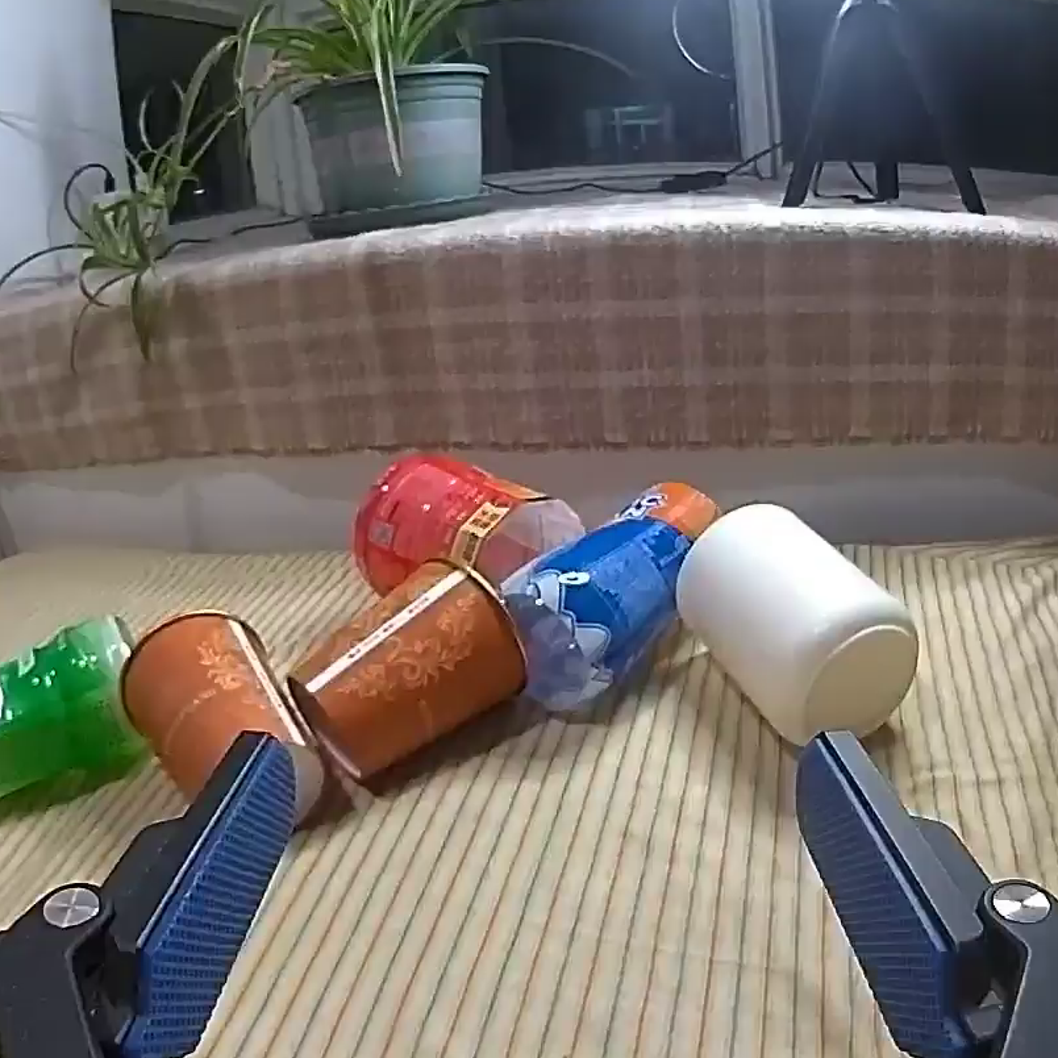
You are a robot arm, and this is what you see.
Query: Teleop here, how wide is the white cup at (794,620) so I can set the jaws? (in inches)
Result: 2.7 inches
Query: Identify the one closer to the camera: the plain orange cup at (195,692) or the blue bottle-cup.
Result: the plain orange cup
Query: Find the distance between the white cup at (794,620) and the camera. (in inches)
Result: 11.6 inches
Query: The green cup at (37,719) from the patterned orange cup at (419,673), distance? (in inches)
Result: 6.9 inches
